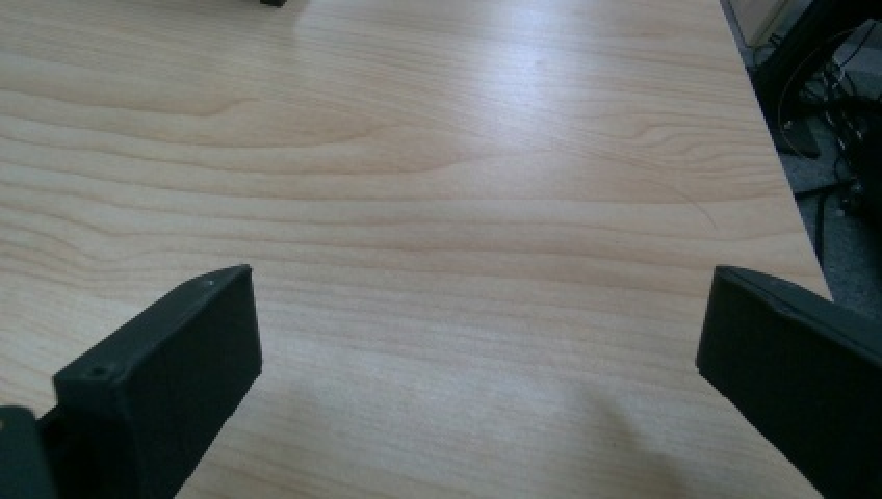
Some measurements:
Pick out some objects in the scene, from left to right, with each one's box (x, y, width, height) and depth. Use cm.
1. black cable: [813, 191, 19, 77]; 107.0 cm
2. black cable: [824, 73, 14, 31]; 127.7 cm

